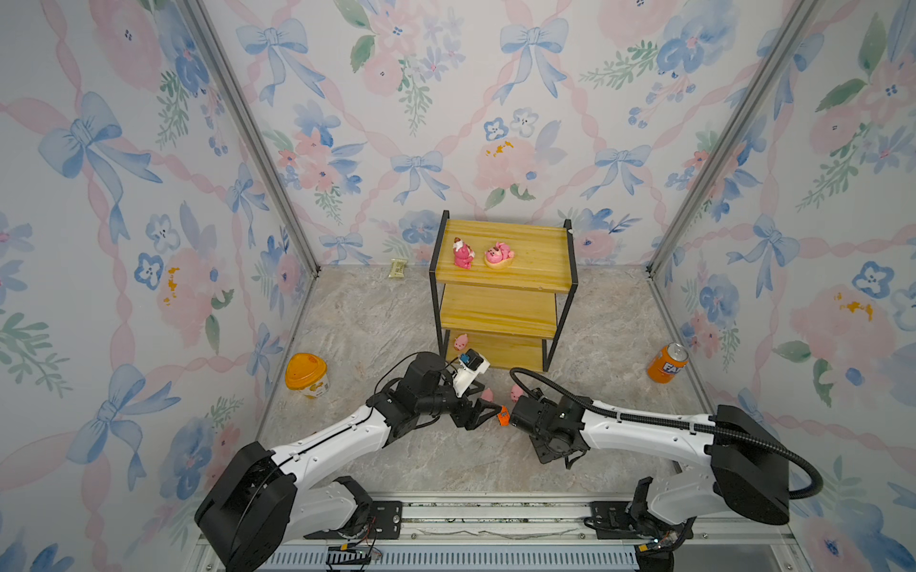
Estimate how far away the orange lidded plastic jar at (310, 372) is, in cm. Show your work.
Opposite edges: (301, 390), (318, 355)
Real span ≈ 8.9 cm
Span in pixels = √((318 - 301)² + (390 - 355)²) = 39 px
Focal length ≈ 360 px
Distance from the camera = focal length · real span / span in pixels = 360 · 8.9 / 39 = 82.2 cm
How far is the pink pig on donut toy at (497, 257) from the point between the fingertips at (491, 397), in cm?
30.7
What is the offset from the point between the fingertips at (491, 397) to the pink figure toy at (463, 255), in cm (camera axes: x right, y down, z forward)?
-6.1, -30.4, -6.7
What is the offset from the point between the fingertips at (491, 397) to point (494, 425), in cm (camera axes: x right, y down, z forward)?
1.4, 9.7, 10.6
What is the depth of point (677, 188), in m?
1.022
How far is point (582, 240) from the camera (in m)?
1.173
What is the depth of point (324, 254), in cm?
122.8
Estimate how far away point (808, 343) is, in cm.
70.1
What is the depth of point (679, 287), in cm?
112.9
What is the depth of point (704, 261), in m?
1.015
